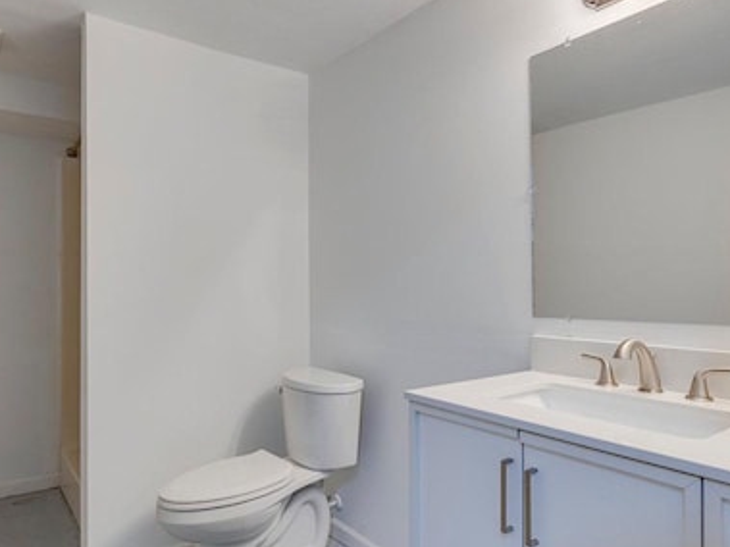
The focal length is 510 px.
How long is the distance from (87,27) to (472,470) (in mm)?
2076

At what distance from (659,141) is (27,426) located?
3404mm

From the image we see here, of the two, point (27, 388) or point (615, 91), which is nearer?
point (615, 91)

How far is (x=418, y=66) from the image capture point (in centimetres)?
200

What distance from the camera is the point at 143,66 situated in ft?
6.98

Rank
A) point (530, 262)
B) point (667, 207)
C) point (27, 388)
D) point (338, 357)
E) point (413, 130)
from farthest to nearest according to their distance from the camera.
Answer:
point (27, 388) → point (338, 357) → point (413, 130) → point (530, 262) → point (667, 207)

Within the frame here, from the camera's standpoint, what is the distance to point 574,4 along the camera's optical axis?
4.99ft

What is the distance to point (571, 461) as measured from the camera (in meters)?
0.96

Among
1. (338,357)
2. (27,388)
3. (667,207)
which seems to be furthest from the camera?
(27,388)

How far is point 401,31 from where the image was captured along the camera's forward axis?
208 cm

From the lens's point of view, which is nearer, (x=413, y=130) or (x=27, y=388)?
(x=413, y=130)

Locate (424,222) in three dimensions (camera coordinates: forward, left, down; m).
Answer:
(1.94, -0.23, -0.19)

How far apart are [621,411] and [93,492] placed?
1.88 meters

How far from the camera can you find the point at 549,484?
99 cm

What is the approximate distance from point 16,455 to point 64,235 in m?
1.30

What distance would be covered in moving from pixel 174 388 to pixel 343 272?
88cm

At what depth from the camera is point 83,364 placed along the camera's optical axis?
1.96 metres

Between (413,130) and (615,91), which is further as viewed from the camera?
(413,130)

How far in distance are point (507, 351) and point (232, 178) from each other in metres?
1.45

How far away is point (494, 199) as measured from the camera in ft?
5.56

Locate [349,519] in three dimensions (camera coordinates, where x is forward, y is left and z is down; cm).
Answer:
(224, 7, 110)

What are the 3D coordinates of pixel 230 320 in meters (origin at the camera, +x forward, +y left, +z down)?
(2.34, 0.61, 0.22)

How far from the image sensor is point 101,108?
6.62ft
